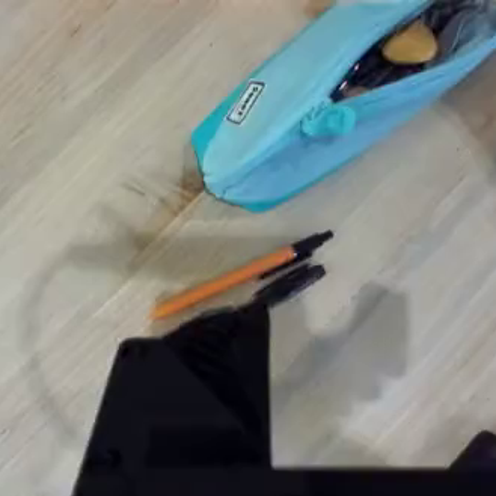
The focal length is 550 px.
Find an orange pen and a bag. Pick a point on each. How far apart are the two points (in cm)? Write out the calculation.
Orange pen: at (294, 254), depth ~ 40.9 cm
Bag: at (281, 134), depth ~ 32.5 cm
Difference in the image plane ~ 6.8 cm
Depth difference = 40.9 - 32.5 = 8.4 cm
Total distance = sqrt(difference in the image plane**2 + depth difference**2) = sqrt(6.8**2 + 8.4**2) = 10.8 cm
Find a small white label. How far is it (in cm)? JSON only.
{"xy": [243, 106], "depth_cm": 36.9}
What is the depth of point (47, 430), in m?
0.389
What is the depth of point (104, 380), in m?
0.396
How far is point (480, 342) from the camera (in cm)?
43.7
